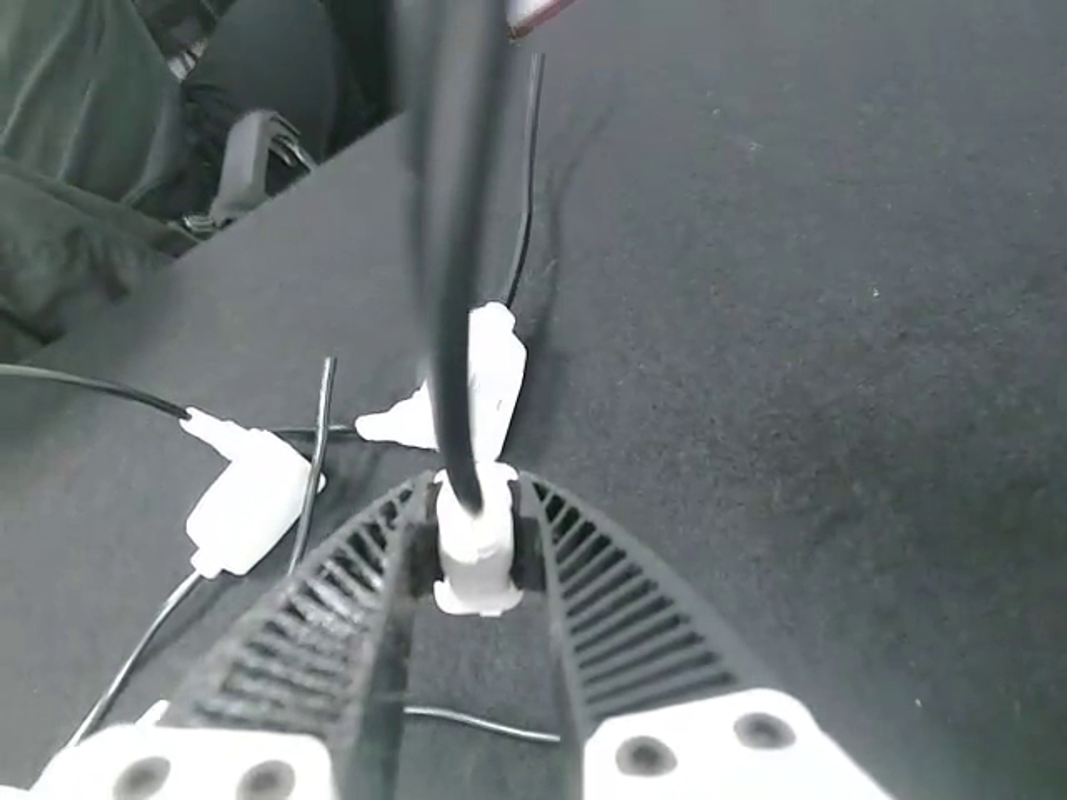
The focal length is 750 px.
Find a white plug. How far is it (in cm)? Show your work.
Pixel: (475, 545)
Endpoints: (439, 540), (514, 540)
Apparent size = 514 − 439 = 75 px
Physical size ≈ 1.2 cm
Distance from the camera = focal length × physical size ÷ apparent size = 750 × 1.2 ÷ 75 = 12.0 cm
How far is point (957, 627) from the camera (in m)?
0.177
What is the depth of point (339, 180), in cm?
38.8
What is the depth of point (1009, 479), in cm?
18.9
